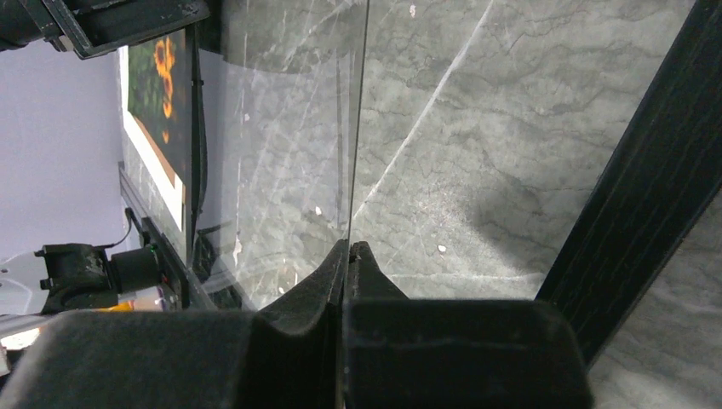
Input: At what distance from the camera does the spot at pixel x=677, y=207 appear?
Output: 9.4 centimeters
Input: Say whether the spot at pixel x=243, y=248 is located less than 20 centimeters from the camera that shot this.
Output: no
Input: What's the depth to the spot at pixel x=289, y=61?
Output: 24.1 centimeters
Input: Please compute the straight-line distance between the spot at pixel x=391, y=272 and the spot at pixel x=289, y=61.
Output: 15.1 centimeters
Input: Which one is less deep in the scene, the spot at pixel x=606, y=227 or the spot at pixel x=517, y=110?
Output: the spot at pixel x=606, y=227
